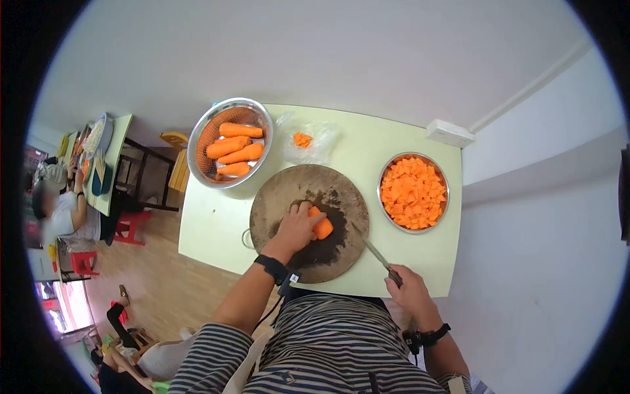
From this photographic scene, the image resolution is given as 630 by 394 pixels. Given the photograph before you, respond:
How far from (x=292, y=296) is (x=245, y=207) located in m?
0.316

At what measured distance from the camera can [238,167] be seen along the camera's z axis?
1.831 ft

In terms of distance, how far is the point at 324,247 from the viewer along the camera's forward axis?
0.538 meters

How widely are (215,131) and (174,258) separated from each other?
122.1 cm

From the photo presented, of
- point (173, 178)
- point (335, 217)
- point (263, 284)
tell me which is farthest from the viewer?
point (173, 178)

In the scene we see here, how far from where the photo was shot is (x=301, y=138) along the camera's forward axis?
0.603 m

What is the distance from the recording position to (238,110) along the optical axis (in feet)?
1.885

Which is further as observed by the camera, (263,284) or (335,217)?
(335,217)

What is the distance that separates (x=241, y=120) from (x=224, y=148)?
4.70 inches

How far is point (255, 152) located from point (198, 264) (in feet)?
3.521

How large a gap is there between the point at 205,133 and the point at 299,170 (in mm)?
348

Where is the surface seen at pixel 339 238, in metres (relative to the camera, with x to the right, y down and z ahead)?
(0.029, 0.118, 0.540)

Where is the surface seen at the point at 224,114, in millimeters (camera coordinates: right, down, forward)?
(-346, -267, 571)

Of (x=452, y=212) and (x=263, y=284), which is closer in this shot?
(x=263, y=284)

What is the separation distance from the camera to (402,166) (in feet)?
1.908

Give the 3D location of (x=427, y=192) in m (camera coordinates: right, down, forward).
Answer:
(0.305, -0.007, 0.572)

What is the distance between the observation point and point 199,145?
1.784 feet

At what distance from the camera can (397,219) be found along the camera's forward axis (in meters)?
0.565

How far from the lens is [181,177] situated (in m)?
1.022

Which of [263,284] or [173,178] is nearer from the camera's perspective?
[263,284]

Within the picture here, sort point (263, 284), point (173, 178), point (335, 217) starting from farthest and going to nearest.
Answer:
point (173, 178), point (335, 217), point (263, 284)

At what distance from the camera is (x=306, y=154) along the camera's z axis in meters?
0.573

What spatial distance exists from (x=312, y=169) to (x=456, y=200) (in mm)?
493
